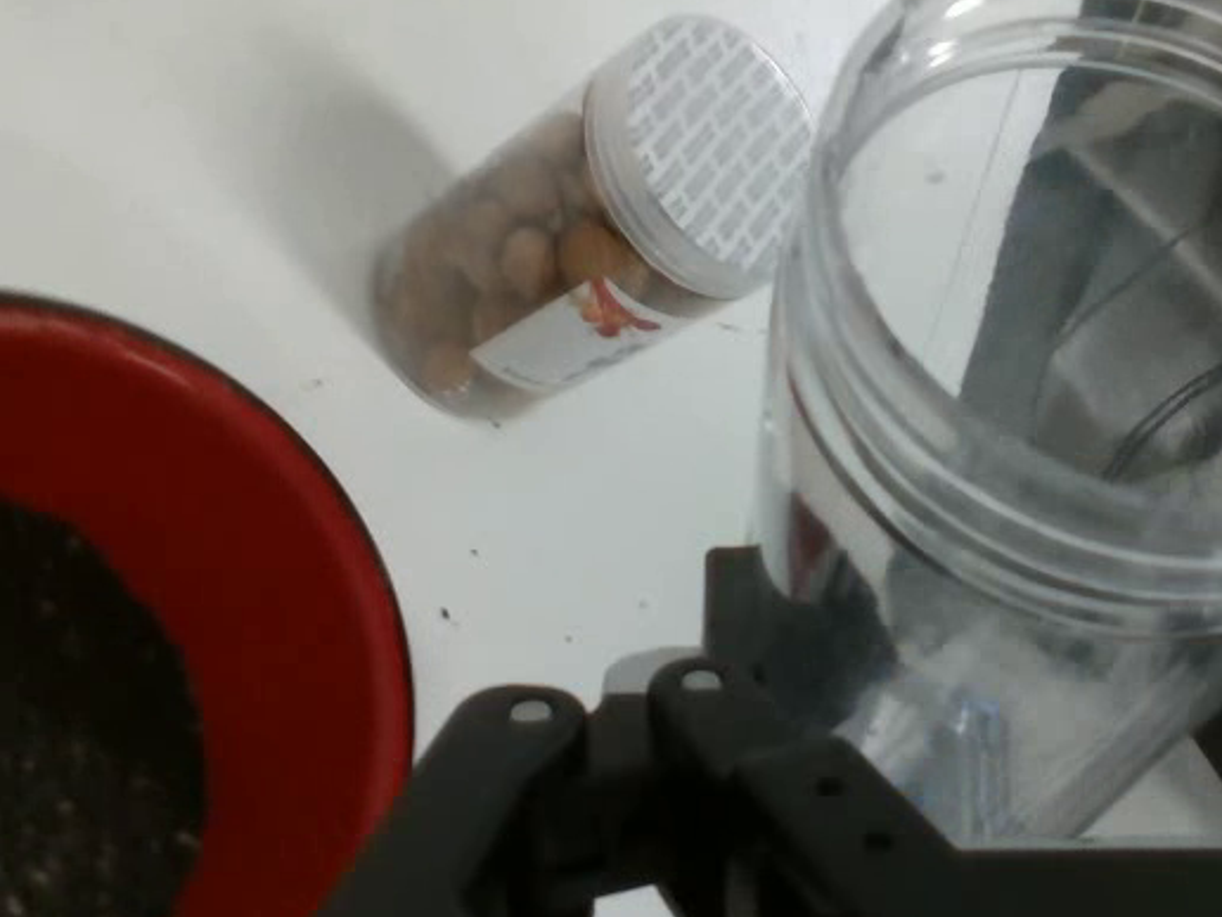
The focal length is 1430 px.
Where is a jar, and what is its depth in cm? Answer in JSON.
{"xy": [635, 207], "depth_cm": 31.7}
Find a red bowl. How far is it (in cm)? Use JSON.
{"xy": [114, 432], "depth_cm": 30.0}
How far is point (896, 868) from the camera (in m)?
0.105
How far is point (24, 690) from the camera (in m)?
0.297
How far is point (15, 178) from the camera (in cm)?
34.3
